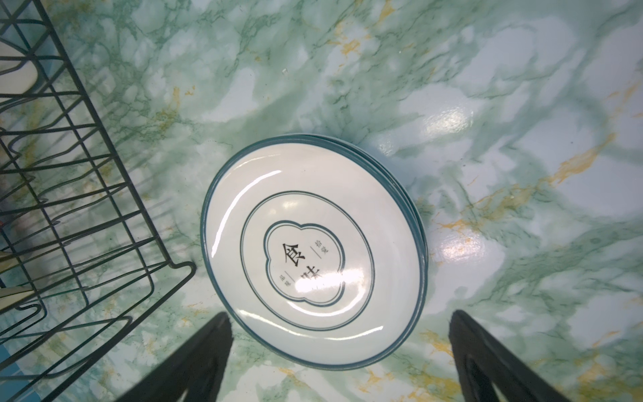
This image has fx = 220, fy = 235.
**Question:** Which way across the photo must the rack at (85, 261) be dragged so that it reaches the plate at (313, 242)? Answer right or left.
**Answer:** Right

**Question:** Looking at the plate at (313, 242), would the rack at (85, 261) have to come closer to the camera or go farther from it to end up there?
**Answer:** Closer

